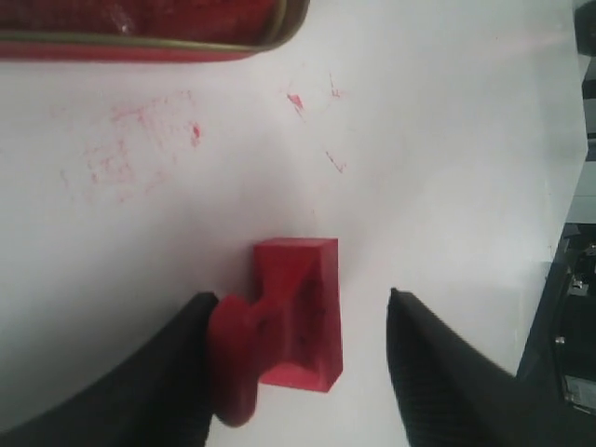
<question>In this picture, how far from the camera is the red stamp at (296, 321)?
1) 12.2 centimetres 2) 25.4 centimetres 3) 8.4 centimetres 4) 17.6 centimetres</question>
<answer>1) 12.2 centimetres</answer>
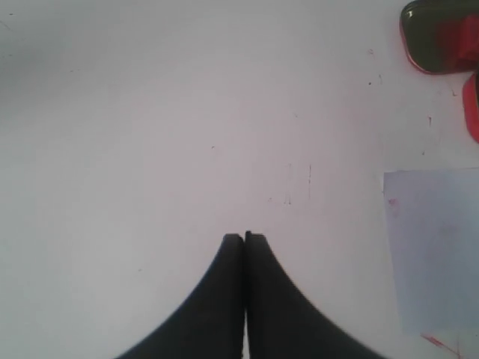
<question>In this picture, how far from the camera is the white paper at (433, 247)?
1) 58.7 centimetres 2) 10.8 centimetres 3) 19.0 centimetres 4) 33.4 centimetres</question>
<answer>4) 33.4 centimetres</answer>
